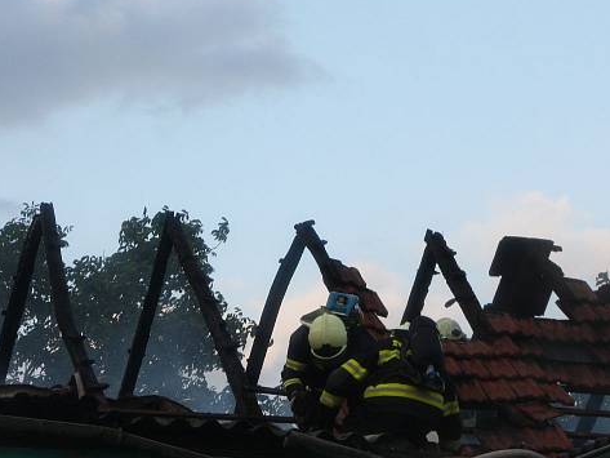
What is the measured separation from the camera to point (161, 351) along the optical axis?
7814cm

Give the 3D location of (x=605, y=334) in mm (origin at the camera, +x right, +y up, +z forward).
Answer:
(2963, -1043, 27006)

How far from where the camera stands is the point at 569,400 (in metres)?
23.8

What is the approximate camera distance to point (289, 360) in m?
22.2

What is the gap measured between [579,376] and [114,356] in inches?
2021

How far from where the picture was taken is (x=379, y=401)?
20555 mm

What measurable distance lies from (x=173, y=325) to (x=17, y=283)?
151ft

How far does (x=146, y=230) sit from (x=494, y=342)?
2063 inches

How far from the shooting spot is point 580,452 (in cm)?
1242

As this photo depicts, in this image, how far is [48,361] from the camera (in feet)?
247

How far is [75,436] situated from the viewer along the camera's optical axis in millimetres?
15895

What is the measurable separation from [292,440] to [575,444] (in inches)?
344

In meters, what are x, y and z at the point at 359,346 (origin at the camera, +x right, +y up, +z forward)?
(0.44, -0.95, 22.17)

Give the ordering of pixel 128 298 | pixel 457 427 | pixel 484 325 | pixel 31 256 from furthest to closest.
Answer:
pixel 128 298
pixel 31 256
pixel 484 325
pixel 457 427

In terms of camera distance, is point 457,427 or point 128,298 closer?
point 457,427

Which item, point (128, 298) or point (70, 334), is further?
point (128, 298)

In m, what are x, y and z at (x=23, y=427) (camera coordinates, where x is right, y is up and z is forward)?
(-1.60, -1.13, 15.60)

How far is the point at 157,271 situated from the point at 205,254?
44269 mm

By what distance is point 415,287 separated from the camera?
92.2 ft

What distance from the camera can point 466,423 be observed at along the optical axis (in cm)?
2375

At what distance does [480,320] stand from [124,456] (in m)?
9.44

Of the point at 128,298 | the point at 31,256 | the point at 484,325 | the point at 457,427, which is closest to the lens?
the point at 457,427

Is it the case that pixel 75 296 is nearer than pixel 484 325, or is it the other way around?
pixel 484 325
